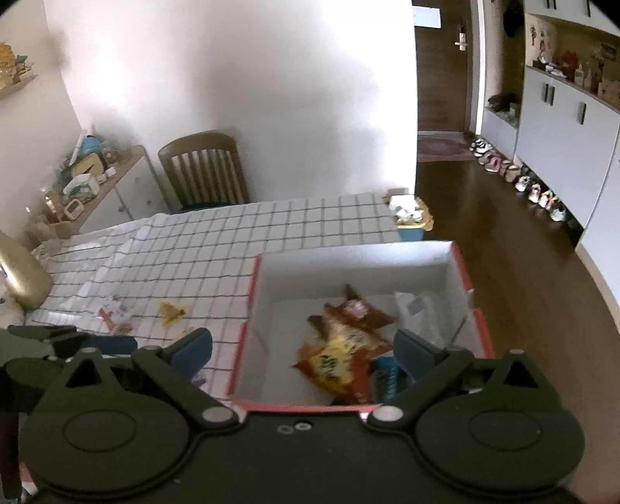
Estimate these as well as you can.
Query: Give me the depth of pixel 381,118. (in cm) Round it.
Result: 108 cm
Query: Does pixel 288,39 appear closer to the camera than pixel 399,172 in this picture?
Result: yes
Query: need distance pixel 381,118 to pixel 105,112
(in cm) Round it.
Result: 131 cm
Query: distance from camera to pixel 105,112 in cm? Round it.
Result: 102 cm
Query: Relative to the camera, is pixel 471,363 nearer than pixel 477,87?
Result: yes
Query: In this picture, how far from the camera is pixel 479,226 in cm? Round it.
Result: 157 cm
